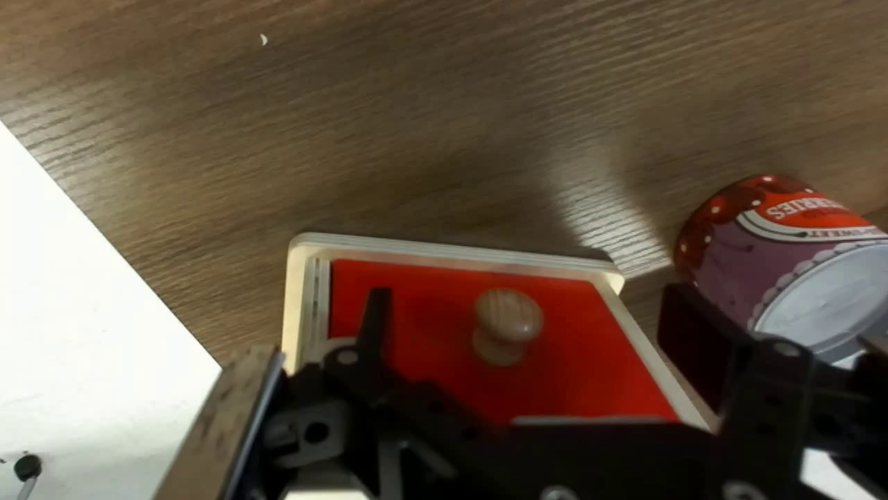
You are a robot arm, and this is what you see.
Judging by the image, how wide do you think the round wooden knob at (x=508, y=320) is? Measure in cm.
2.1 cm
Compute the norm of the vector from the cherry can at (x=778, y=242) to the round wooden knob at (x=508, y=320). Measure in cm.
9.9 cm
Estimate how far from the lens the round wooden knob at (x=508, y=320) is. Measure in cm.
16.5 cm
